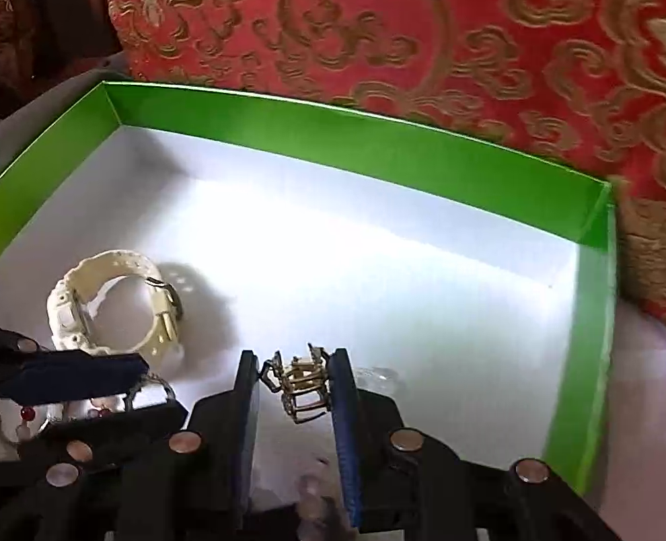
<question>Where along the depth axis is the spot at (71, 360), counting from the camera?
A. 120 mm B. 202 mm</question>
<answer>A</answer>
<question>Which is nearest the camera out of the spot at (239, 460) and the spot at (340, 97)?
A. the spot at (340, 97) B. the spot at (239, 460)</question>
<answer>B</answer>
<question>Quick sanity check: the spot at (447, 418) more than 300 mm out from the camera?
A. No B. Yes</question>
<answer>A</answer>
